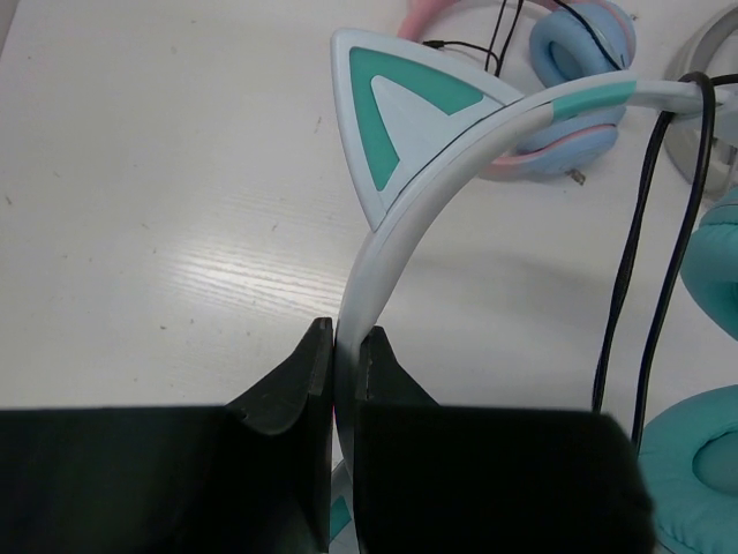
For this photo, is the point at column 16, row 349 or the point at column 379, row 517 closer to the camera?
the point at column 379, row 517
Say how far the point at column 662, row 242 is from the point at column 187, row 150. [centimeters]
44.2 centimeters
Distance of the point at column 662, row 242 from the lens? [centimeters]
41.1 centimeters
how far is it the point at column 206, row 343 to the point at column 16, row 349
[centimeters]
16.6 centimeters
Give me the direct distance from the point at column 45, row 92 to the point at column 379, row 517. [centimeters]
52.2 centimeters
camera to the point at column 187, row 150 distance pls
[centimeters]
41.1 centimeters
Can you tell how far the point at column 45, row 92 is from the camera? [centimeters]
41.3 centimeters
